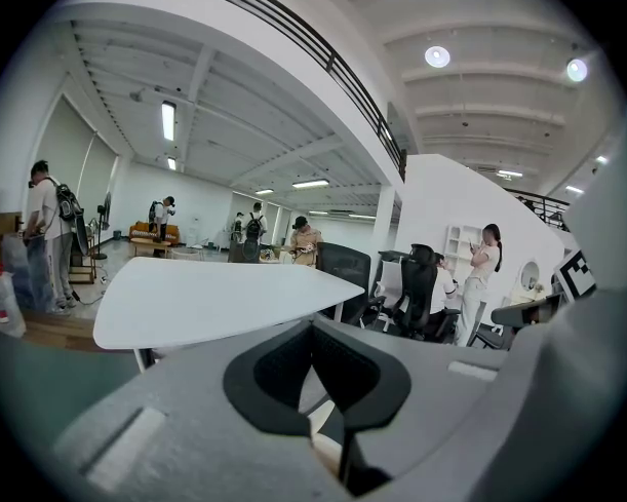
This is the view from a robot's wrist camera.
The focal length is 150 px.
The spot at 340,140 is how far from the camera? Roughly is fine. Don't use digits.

Six feet.

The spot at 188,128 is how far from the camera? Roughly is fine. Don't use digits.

Six feet.

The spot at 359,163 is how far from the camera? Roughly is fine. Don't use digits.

Nine feet.

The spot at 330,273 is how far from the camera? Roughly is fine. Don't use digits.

Four feet.

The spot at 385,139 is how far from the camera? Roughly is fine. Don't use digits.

Nine feet.

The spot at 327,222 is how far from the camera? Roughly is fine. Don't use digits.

Twenty feet.

